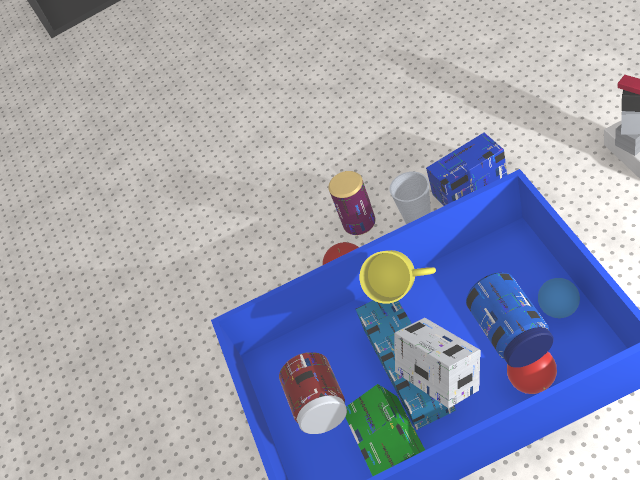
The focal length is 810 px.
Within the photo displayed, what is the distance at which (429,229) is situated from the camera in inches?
56.34

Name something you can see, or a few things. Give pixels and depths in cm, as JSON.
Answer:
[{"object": "mug", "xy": [389, 276], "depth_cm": 137.5}]

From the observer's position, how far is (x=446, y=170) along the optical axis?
152.3 centimetres

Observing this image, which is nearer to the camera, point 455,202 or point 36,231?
point 455,202

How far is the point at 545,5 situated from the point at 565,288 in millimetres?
830

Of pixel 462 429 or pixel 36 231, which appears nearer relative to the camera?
pixel 462 429

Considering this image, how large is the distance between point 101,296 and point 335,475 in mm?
659

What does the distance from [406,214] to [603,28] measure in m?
0.655

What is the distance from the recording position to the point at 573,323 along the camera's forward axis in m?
1.345

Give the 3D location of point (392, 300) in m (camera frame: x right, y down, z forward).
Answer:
(0.115, 0.096, 1.285)

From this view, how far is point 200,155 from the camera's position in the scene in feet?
6.096

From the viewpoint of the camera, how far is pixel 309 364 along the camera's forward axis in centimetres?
127.7

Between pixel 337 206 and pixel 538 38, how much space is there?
648 mm

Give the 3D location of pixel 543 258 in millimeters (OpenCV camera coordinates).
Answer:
(396, 33, 1438)

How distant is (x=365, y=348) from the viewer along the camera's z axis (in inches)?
55.97

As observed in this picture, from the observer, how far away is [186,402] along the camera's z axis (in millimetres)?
1455

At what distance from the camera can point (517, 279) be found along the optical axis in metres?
1.426
